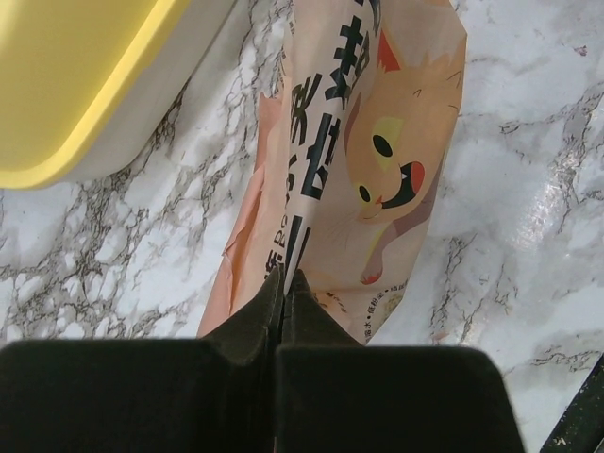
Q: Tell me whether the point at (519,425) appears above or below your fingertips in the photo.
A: below
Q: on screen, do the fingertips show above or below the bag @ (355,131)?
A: below
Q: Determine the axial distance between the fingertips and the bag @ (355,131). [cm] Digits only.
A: 5.3
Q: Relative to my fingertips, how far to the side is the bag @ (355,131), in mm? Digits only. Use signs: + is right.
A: 28
